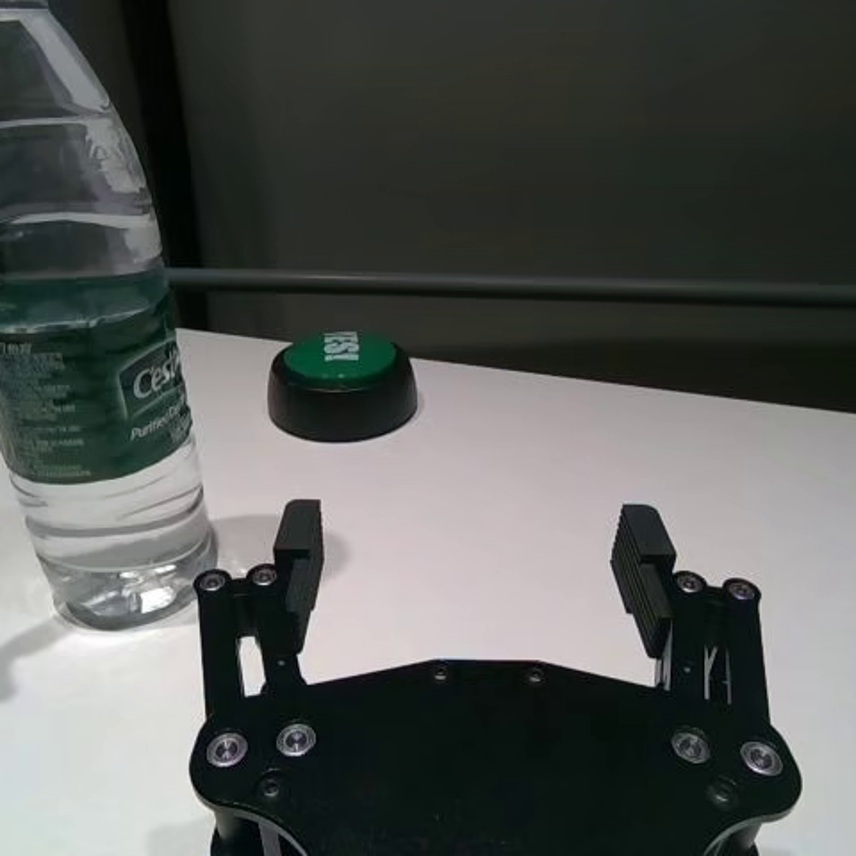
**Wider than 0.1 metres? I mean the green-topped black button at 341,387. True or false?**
False.

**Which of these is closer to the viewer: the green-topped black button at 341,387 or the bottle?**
The bottle.

